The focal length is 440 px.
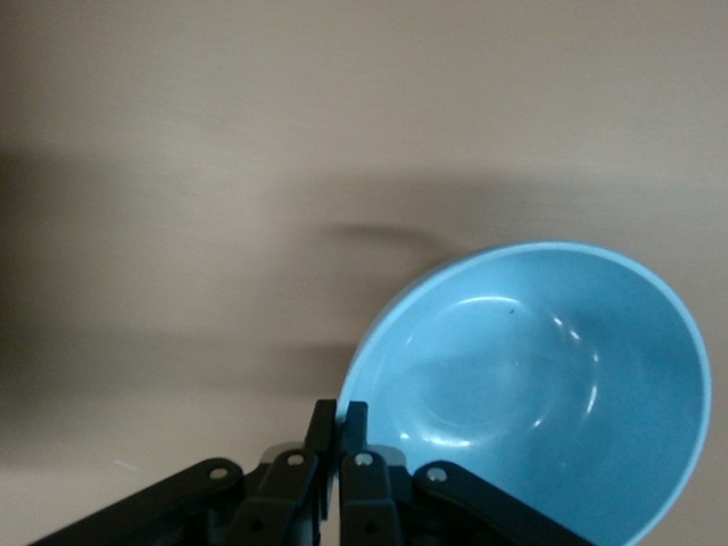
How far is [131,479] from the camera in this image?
22.5 centimetres

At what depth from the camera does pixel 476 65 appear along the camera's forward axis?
0.648 feet

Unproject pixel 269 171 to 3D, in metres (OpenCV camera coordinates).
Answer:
(-0.045, -0.048, 0.200)

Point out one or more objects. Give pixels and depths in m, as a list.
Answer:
- blue bowl (535,388): 0.186 m

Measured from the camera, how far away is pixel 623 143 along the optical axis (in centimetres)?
20.9

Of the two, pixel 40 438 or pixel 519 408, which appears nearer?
pixel 519 408

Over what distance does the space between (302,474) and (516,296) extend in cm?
10.8

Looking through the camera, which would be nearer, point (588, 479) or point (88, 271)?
point (588, 479)

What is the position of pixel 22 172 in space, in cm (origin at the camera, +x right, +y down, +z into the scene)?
(-15.3, -4.7, 19.3)

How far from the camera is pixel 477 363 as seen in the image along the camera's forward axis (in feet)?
0.607

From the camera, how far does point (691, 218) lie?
0.715 feet

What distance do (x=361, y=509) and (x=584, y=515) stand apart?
0.382 ft

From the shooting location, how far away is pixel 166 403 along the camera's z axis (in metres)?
0.218

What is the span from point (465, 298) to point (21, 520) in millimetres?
250

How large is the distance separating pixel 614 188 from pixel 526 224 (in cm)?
4.7

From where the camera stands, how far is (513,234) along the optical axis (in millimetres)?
213

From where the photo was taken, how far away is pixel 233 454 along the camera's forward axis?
0.739ft

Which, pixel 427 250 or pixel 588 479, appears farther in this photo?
pixel 427 250
